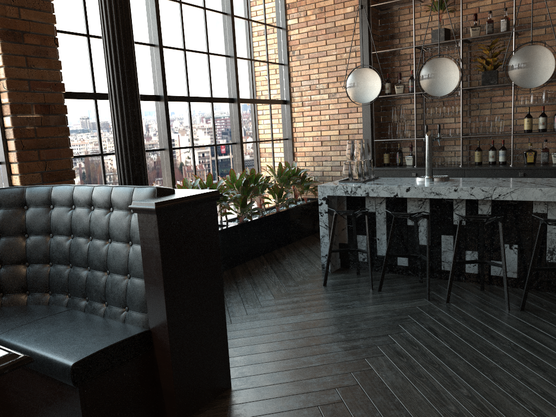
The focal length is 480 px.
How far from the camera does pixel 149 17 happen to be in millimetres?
4937

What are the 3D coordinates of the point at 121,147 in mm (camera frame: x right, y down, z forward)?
(-1043, -407, 3205)

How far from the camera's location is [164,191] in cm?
251

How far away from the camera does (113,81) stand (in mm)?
3133

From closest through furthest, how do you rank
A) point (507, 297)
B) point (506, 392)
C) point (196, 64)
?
point (506, 392) → point (507, 297) → point (196, 64)

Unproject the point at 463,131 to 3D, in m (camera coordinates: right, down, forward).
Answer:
(2.38, -0.99, 6.17)

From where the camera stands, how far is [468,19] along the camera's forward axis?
19.4 ft

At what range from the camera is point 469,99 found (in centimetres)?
608

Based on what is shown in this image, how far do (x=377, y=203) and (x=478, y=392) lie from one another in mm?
2356

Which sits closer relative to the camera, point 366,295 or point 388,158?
point 366,295

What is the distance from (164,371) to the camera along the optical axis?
244 centimetres

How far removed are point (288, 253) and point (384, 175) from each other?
1.71m

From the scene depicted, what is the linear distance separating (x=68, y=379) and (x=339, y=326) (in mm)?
2012

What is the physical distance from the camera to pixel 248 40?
6304 mm

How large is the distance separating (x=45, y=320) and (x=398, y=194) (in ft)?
9.87

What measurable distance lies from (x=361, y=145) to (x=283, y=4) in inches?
123

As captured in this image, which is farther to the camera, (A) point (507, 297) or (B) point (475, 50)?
(B) point (475, 50)

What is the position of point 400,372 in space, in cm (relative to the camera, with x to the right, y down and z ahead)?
(72, 97, 285)

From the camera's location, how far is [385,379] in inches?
109

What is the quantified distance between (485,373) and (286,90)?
5143 millimetres

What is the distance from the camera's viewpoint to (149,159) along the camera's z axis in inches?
197

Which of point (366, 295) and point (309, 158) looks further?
point (309, 158)

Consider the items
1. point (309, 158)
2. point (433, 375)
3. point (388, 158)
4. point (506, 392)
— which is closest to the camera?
point (506, 392)
